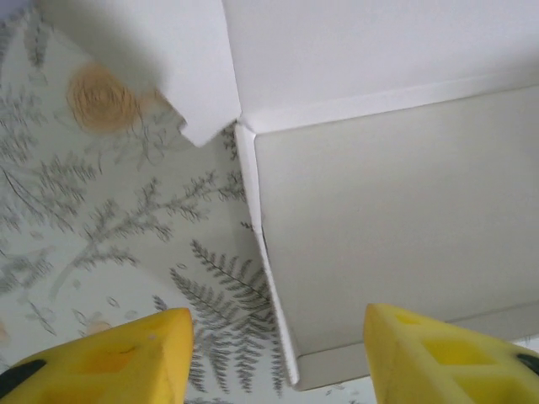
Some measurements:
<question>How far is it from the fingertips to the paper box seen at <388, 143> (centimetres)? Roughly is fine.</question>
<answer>13 cm</answer>
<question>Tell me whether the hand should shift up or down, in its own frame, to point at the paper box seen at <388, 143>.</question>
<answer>up</answer>
